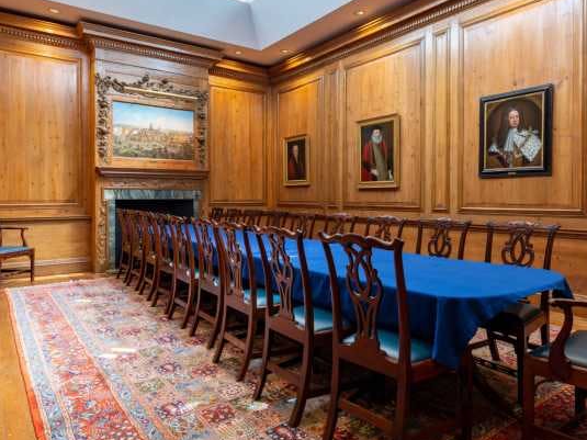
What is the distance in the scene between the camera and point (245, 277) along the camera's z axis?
10.9 feet

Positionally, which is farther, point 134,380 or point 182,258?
point 182,258

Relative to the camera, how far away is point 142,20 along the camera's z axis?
632 cm

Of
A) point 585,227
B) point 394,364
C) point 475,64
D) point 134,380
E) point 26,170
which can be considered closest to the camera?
point 394,364

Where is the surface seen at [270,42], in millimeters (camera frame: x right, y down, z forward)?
(-358, -2821, 7062)

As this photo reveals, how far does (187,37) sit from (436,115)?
159 inches

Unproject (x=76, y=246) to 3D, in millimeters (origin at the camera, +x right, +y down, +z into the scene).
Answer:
(-3206, 383, 6756)

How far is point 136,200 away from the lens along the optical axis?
281 inches

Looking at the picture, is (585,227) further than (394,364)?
Yes

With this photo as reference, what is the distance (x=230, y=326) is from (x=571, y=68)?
3957 mm

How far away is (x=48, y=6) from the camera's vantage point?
5846 millimetres

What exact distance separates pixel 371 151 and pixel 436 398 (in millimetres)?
4275

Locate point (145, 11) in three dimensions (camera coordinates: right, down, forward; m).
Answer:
(-2.06, -2.91, 6.26)

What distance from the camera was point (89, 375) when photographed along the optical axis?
2917mm

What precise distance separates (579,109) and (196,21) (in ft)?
17.1

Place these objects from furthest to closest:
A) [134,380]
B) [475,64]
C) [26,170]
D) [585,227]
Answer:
[26,170] → [475,64] → [585,227] → [134,380]

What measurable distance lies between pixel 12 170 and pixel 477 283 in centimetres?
639

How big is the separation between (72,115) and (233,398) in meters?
5.69

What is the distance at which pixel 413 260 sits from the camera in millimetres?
2995

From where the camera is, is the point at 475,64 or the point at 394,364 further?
the point at 475,64

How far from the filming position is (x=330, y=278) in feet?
6.74

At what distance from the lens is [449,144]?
5.23m

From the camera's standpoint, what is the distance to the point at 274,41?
6.97m
